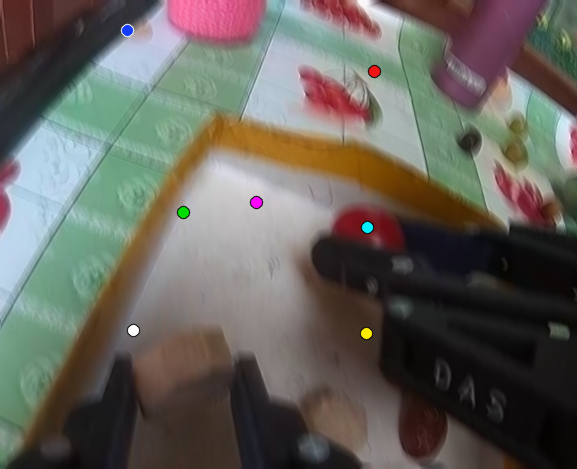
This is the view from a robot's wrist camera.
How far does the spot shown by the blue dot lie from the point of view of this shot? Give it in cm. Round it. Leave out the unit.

27

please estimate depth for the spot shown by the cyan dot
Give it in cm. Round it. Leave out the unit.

16

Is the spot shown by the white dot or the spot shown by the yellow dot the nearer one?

spot shown by the white dot

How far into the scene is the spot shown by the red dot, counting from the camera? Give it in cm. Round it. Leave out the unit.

36

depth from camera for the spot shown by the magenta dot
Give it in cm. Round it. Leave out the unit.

20

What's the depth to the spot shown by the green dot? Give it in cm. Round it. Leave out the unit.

18

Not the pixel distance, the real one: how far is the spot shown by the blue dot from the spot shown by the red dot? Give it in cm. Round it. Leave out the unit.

22

